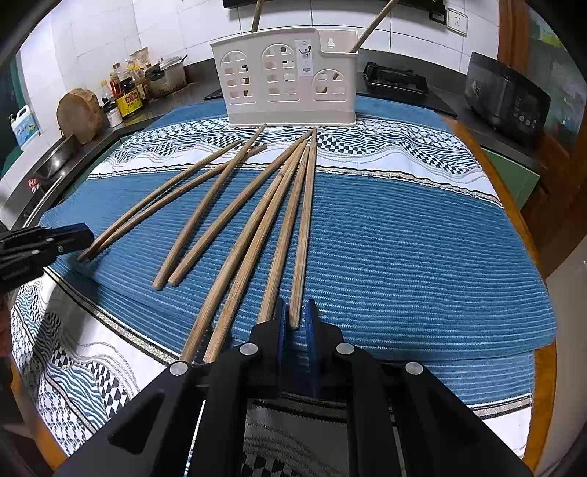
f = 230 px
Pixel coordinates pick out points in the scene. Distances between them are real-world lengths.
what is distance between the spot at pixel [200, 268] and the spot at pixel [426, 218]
About 0.180 m
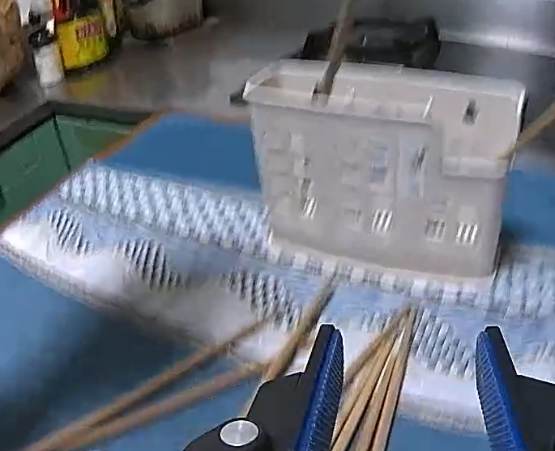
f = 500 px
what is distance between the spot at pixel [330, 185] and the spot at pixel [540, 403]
About 0.288 m
